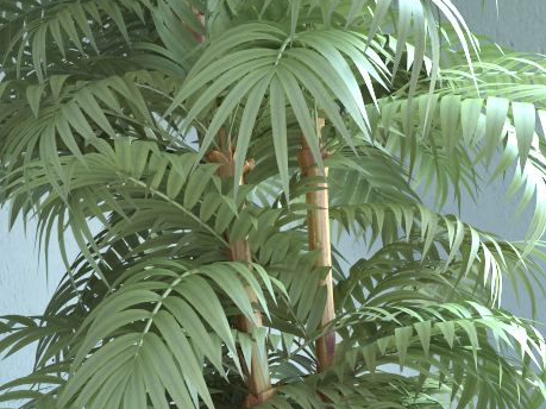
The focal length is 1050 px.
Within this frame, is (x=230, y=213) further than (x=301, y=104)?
Yes

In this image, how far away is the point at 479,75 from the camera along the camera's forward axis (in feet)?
4.15

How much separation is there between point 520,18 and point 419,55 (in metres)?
1.19

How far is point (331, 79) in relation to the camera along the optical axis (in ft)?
2.59

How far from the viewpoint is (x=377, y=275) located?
1.30 meters

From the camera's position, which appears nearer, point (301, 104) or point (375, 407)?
point (301, 104)

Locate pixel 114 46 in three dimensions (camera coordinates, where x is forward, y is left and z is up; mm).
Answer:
(1349, 196, 195)

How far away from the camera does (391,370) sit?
8.37 ft

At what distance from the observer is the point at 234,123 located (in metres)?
1.17

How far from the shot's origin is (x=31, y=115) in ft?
3.12

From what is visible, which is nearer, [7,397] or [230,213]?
[7,397]

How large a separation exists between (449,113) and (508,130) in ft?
0.46

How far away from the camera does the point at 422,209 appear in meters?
1.22

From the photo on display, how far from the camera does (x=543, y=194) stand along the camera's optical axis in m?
0.95

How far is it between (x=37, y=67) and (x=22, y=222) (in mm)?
1145

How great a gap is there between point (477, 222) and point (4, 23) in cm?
132

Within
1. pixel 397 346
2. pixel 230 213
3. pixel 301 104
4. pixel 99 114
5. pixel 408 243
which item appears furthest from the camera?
pixel 408 243

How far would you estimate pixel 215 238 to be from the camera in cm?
110

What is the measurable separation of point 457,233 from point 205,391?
0.43m

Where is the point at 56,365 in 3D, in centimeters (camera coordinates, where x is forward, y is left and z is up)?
(100, 20, -15)

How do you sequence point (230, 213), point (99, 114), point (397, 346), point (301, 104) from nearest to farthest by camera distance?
point (301, 104) → point (99, 114) → point (397, 346) → point (230, 213)

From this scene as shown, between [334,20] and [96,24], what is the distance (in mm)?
342

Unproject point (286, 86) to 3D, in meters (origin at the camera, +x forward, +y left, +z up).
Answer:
(0.78, -0.01, 0.09)
